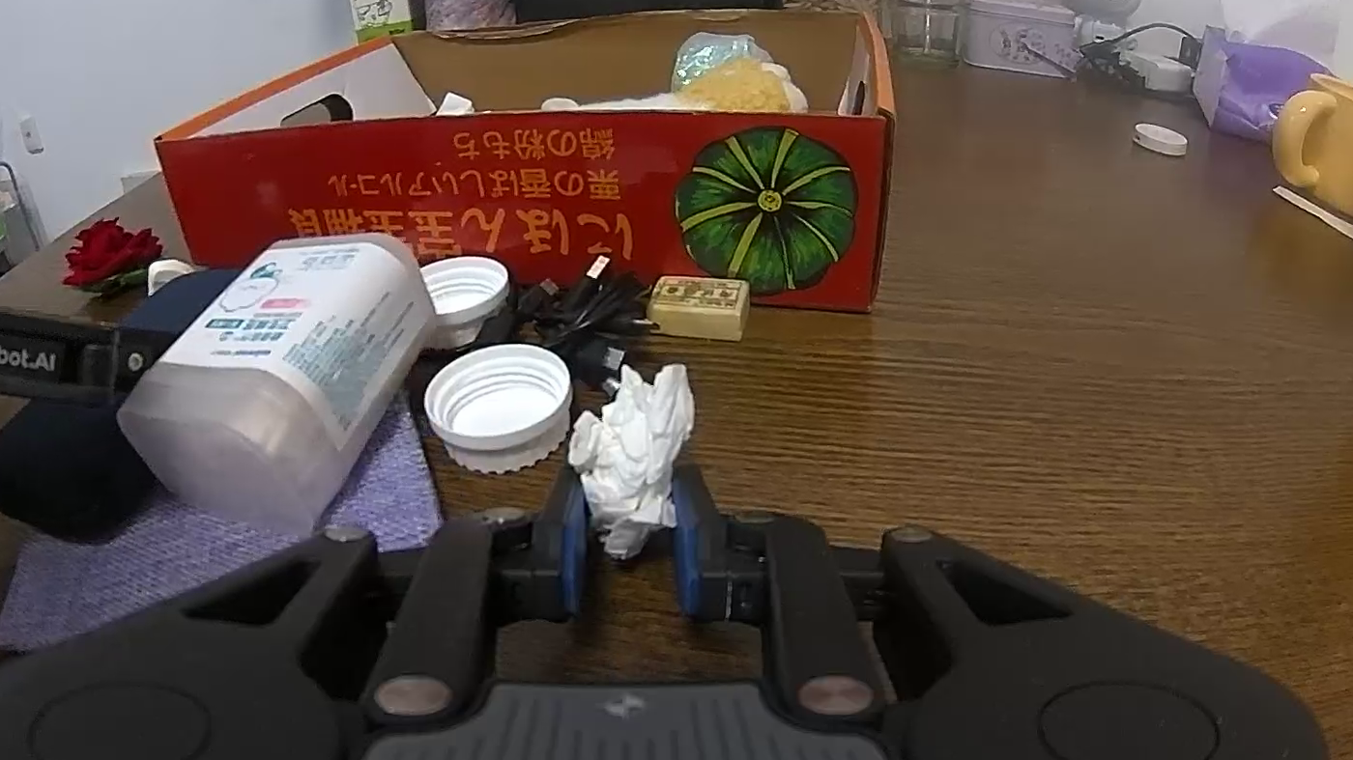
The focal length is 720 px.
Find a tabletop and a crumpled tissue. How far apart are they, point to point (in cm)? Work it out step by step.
Tabletop: pixel (1060, 408), depth ≈ 18.7 cm
Crumpled tissue: pixel (634, 456), depth ≈ 13.1 cm
Difference across the image ≈ 12.8 cm
Depth difference = 18.7 − 13.1 = 5.6 cm
Total distance = √(difference across the image² + depth difference²) = √(12.8² + 5.6²) = 14.0 cm
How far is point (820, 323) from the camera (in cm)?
23.7
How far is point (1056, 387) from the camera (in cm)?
19.5
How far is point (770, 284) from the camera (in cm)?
24.0
